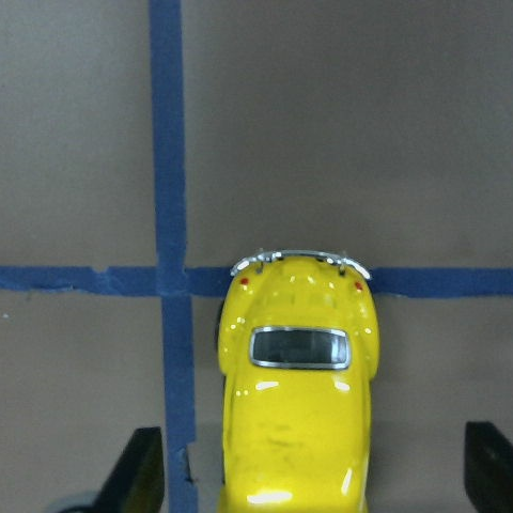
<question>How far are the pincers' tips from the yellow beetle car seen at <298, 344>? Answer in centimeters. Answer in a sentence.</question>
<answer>The gap from the gripper tips to the yellow beetle car seen at <298, 344> is around 4.7 cm.</answer>
